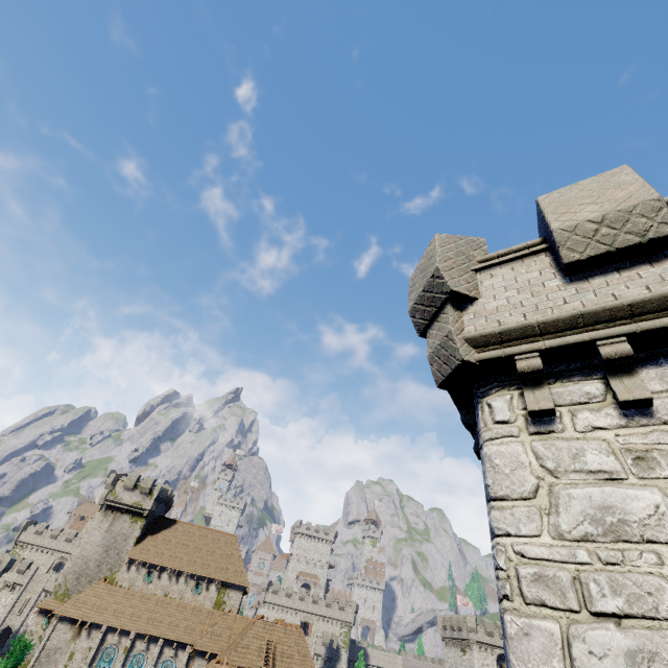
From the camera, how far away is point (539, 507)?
13.0ft

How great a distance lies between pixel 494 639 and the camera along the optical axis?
177ft

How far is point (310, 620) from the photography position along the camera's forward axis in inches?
2788

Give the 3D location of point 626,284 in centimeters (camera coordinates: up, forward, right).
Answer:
(70, 472, 414)

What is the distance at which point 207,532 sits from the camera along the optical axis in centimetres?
4712

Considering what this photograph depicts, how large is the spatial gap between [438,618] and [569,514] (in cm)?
7982

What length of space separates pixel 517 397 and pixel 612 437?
116 centimetres

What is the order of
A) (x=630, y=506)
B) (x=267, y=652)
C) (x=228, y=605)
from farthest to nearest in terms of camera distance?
(x=228, y=605), (x=267, y=652), (x=630, y=506)

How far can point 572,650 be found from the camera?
3.12 m

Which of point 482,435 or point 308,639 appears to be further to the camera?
point 308,639

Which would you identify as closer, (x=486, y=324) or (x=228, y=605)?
(x=486, y=324)

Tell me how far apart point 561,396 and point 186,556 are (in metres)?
52.5

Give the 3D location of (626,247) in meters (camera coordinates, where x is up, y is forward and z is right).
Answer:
(1.25, 4.83, 4.24)

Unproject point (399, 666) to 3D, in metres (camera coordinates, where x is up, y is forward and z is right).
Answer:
(-75.21, 75.56, 14.76)

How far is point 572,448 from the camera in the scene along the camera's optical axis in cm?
418

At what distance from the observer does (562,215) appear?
5.54 meters

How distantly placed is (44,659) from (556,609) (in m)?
51.5

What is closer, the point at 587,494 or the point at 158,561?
the point at 587,494

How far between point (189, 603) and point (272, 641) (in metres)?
15.7

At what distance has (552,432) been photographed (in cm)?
440

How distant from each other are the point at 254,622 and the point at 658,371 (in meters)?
40.0

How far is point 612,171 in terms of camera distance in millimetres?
5633

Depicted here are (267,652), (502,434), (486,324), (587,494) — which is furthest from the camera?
(267,652)
